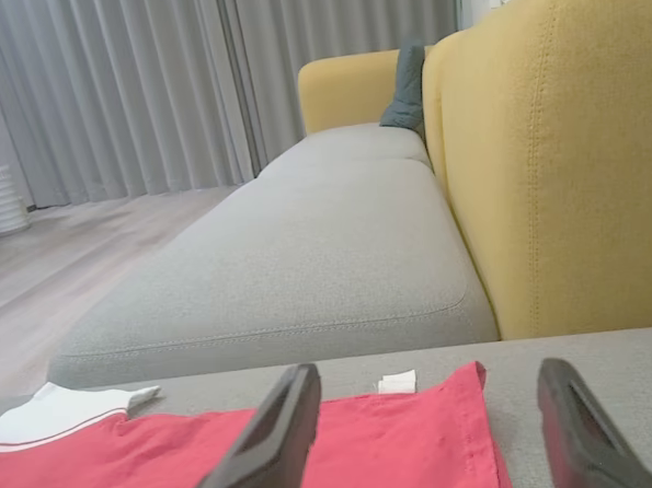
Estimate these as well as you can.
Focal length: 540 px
Input: closer to camera: point (x=356, y=257) or point (x=283, y=335)?
Output: point (x=283, y=335)
Input: Which one is more distant from the lens: point (x=238, y=35) or point (x=612, y=20)?
Output: point (x=238, y=35)
Input: please estimate depth for point (x=23, y=438)
Use cm.
Output: about 41.7 cm
Input: What's the distance from my viewpoint to point (x=227, y=128) (cm)?
Output: about 386.5 cm
Input: please estimate depth for point (x=514, y=140)
Use cm.
Output: about 53.1 cm
Input: How far would I have to move to get from point (x=238, y=35) to point (x=356, y=257) in a straight line (cm)?
Output: about 329.2 cm
